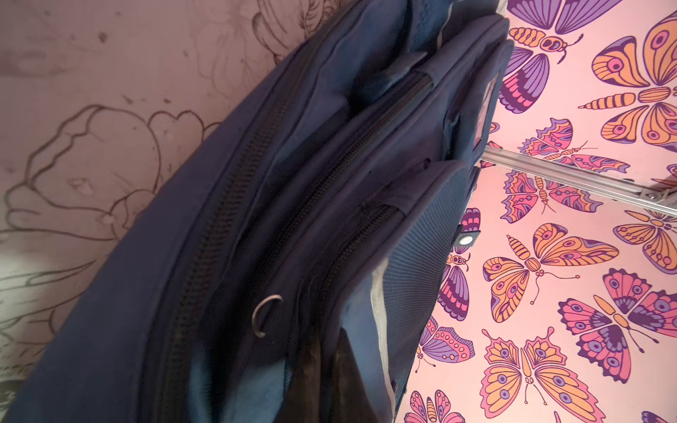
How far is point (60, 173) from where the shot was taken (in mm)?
78

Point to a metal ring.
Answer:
[265, 314]

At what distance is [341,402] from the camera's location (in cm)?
6.1

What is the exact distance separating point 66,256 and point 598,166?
0.969 meters

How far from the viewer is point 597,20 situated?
36.3 centimetres

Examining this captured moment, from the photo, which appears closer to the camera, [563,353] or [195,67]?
[195,67]

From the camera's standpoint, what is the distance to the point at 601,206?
0.635 m

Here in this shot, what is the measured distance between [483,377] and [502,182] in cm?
54.1

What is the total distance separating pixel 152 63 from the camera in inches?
3.32

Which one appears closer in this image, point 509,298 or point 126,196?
point 126,196

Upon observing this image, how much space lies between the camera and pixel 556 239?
659mm

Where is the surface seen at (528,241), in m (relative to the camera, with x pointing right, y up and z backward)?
(0.591, -0.094, -0.685)

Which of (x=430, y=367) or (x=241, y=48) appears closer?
(x=241, y=48)

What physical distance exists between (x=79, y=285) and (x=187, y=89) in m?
0.084

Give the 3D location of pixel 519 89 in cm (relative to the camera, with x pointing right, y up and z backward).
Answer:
(43.7, 24.7, -53.1)

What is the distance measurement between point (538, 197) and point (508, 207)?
0.078 metres

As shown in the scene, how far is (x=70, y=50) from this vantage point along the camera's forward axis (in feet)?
0.228

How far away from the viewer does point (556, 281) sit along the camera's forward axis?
636 millimetres
